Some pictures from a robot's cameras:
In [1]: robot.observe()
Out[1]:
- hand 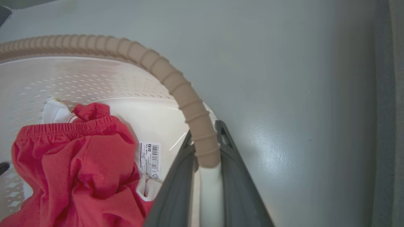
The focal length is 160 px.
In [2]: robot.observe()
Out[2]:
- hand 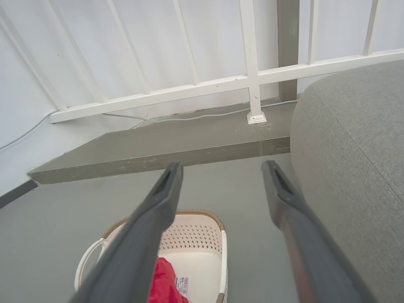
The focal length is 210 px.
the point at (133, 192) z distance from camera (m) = 0.79
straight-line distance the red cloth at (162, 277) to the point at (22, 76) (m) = 0.90
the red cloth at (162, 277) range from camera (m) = 0.42
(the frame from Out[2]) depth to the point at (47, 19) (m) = 0.78
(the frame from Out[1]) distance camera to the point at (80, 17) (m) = 0.28
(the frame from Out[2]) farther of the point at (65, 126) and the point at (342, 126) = point at (65, 126)
